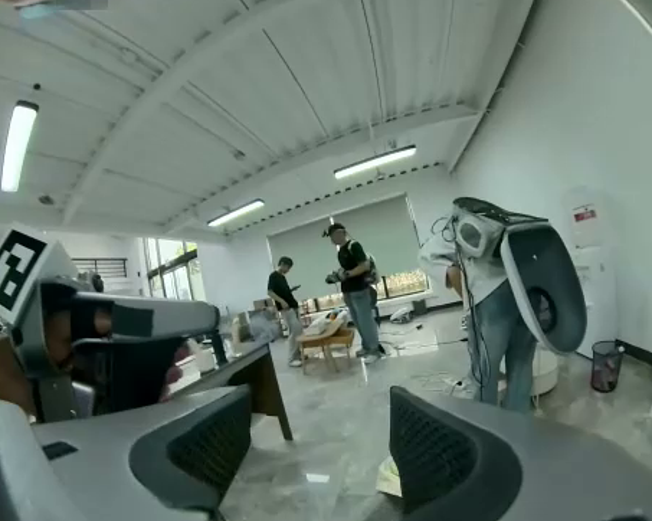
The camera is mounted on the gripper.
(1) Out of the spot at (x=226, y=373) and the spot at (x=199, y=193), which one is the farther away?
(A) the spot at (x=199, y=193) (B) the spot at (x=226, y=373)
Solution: (A) the spot at (x=199, y=193)
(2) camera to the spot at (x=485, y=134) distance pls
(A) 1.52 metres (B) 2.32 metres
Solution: (B) 2.32 metres
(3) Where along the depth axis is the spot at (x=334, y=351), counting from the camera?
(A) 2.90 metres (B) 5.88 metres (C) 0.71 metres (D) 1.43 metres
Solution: (A) 2.90 metres
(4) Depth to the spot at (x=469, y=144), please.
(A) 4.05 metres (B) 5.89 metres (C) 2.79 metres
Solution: (C) 2.79 metres
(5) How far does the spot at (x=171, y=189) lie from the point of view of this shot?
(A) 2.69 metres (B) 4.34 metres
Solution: (A) 2.69 metres
